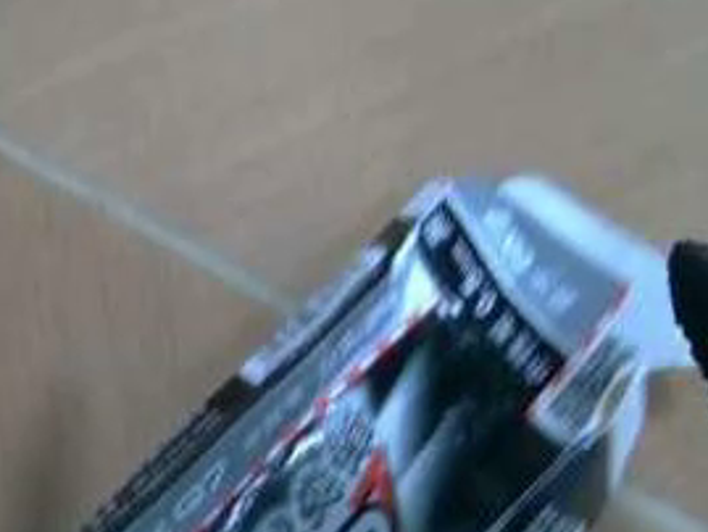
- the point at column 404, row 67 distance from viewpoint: 21.7 centimeters.
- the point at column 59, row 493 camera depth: 18.0 centimeters.
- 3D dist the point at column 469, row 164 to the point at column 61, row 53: 10.9 centimeters.
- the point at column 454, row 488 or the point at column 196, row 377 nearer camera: The point at column 454, row 488.
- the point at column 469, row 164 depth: 20.8 centimeters.
